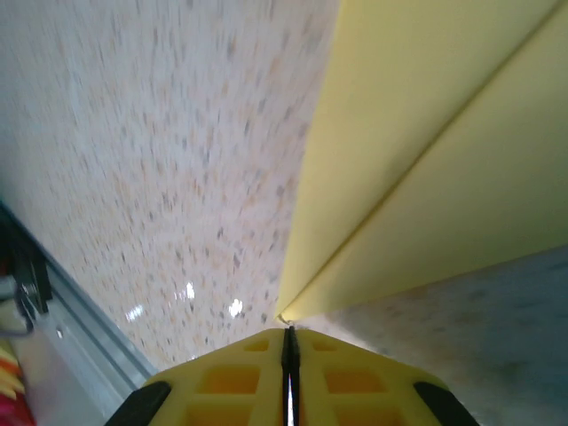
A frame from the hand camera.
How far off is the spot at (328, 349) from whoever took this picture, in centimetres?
The camera sees the spot at (328, 349) at a depth of 7.8 centimetres.
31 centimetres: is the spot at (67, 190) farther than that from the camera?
No.
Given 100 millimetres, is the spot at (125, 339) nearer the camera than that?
No.
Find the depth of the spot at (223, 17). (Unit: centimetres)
The range from the camera to the spot at (223, 17) is 10.0 centimetres.
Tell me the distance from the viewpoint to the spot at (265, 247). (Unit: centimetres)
The estimated depth of the spot at (265, 247) from the camera is 11.4 centimetres.
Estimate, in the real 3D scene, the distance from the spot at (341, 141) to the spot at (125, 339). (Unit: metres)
The direct distance between the spot at (341, 141) and the spot at (125, 339) works out to 0.207 metres.
